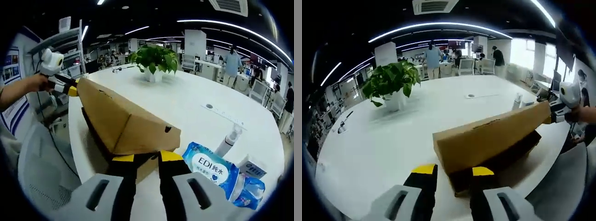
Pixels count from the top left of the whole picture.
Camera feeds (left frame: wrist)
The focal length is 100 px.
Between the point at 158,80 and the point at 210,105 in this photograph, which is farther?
the point at 158,80

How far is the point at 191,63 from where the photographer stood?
2713 millimetres

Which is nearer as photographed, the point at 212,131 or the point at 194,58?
the point at 212,131

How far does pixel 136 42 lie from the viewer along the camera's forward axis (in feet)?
18.089

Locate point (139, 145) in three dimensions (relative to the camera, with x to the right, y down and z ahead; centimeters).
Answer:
(-0.7, 3.5, 8.9)

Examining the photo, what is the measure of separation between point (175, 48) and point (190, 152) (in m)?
6.663

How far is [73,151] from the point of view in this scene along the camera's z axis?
234mm

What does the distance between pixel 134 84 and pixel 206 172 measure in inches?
26.34

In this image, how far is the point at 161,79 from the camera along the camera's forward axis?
0.753m

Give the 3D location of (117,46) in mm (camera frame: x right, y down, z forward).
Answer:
(-2014, -4163, 5316)

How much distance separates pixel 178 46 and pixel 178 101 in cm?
628.7

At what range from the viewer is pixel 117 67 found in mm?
1425

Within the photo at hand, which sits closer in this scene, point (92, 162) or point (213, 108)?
point (92, 162)

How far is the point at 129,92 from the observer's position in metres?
0.575

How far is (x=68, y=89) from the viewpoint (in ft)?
0.687

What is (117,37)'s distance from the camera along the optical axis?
498.3cm

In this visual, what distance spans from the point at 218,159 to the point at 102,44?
7072 mm
